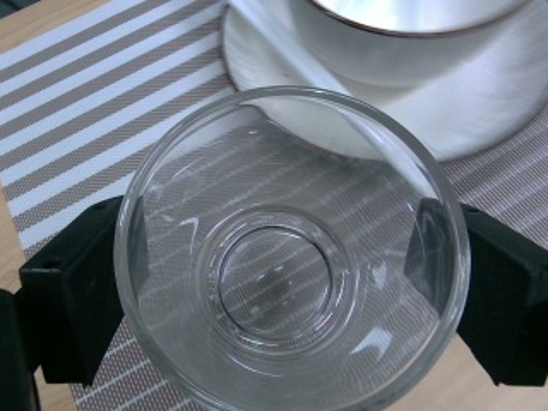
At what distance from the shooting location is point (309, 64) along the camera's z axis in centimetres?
19.3

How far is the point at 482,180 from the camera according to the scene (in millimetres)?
206

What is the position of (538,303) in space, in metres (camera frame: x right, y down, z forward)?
(0.048, 0.018, 0.072)

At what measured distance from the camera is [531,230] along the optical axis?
198 millimetres

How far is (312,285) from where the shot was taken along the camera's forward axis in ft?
0.55

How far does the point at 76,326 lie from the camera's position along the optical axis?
2.65 inches

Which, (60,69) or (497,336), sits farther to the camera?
(60,69)

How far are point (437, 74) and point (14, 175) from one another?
0.25 meters

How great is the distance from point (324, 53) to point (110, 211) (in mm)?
147

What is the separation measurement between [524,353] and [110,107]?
23.6cm

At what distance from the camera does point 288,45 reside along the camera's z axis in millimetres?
197

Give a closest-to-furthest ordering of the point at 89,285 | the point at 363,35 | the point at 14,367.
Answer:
the point at 14,367
the point at 89,285
the point at 363,35

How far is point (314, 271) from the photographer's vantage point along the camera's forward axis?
6.59 inches

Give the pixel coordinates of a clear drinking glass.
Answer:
(291, 257)

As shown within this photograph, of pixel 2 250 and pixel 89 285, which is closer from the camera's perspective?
pixel 89 285

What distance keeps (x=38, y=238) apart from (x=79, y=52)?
132 mm

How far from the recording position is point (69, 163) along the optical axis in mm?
217

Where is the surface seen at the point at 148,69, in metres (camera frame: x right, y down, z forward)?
(-0.083, -0.089, 0.238)
